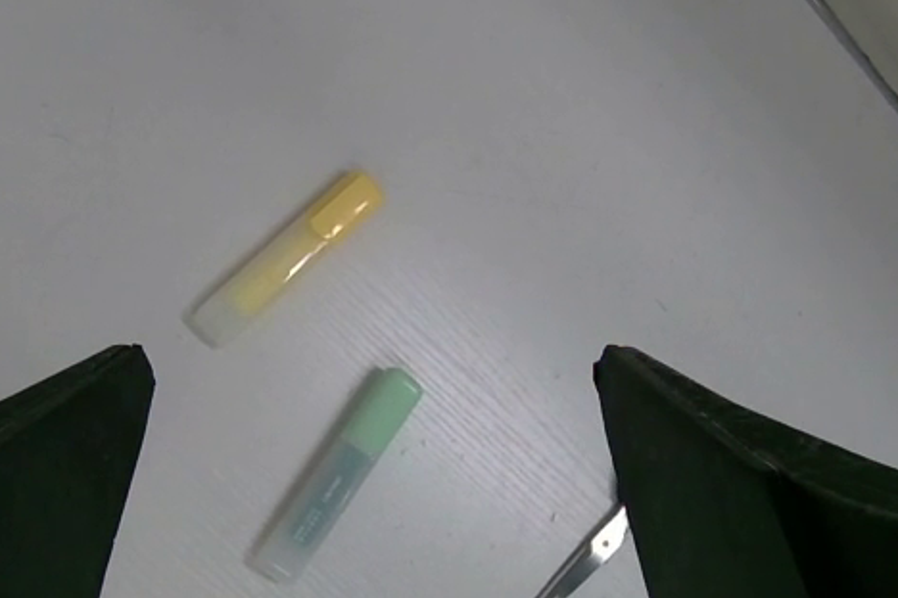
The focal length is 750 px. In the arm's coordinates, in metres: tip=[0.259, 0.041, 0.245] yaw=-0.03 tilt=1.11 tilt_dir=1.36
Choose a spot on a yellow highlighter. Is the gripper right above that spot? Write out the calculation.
Yellow highlighter: at (352, 196)
Spot straight below the gripper: (224, 397)
Offset right in the image ≈ 0.060 m
Offset up in the image ≈ 0.105 m
Image right, in the arm's axes = (cos(yaw), sin(yaw)) = (cos(-0.03), sin(-0.03)) = (1.000, -0.030)
Image up, in the arm's axes = (-sin(yaw), cos(yaw)) = (0.030, 1.000)
Move = offset right · image right + offset up · image up = 0.060 · (1.000, -0.030) + 0.105 · (0.030, 1.000) = (0.063, 0.103) m
Goal = tip + move = (0.259, 0.041) + (0.063, 0.103) = (0.322, 0.144) m
Distance to move = √(0.063² + 0.103²) = 0.121 m
Lined up (within 0.02 m)? 0.121 ≥ 0.02, so no
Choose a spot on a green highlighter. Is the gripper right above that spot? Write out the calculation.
Green highlighter: at (386, 401)
Spot straight below the gripper: (224, 397)
Offset right in the image ≈ 0.080 m
Offset up in the image ≈ -0.002 m
Image right, in the arm's axes = (cos(yaw), sin(yaw)) = (cos(-0.03), sin(-0.03)) = (1.000, -0.030)
Image up, in the arm's axes = (-sin(yaw), cos(yaw)) = (0.030, 1.000)
Move = offset right · image right + offset up · image up = 0.080 · (1.000, -0.030) + (-0.002) · (0.030, 1.000) = (0.080, -0.004) m
Goal = tip + move = (0.259, 0.041) + (0.080, -0.004) = (0.339, 0.037) m
Distance to move = √(0.080² + (-0.004)²) = 0.080 m
Lined up (within 0.02 m)? 0.080 ≥ 0.02, so no
